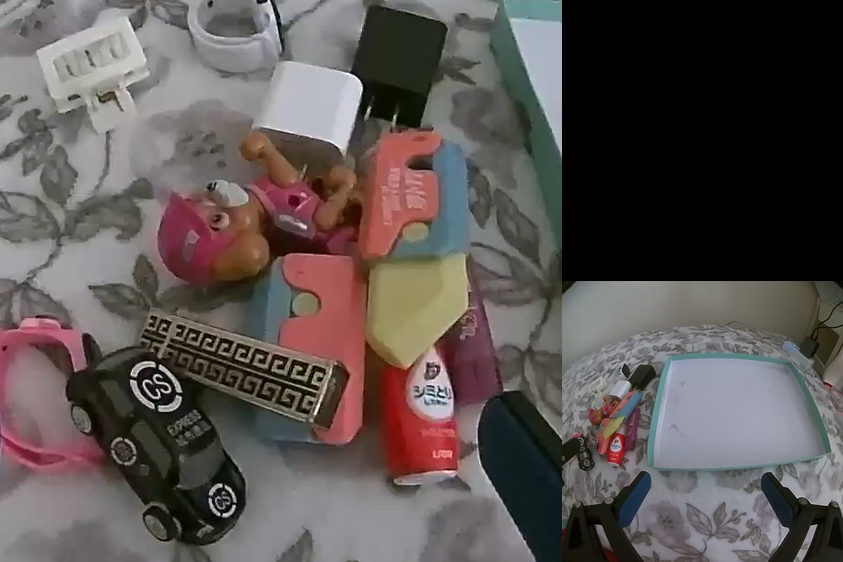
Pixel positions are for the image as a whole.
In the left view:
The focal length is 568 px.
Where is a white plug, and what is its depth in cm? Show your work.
Position in the image: (97, 62)
Edges: (53, 101), (144, 51)
Span in the image = sqrt((144 - 53)**2 + (101 - 51)**2) = 104 px
Physical span ~ 5.1 cm
Depth = focal length * physical span / span in the image = 568 * 5.1 / 104 = 27.9 cm
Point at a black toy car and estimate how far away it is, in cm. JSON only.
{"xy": [161, 444], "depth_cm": 16.6}
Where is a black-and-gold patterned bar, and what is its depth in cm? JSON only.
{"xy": [249, 370], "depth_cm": 17.6}
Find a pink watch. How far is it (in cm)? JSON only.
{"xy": [37, 393], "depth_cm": 21.0}
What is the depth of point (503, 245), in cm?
22.7
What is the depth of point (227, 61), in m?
0.280
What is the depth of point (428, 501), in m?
0.179
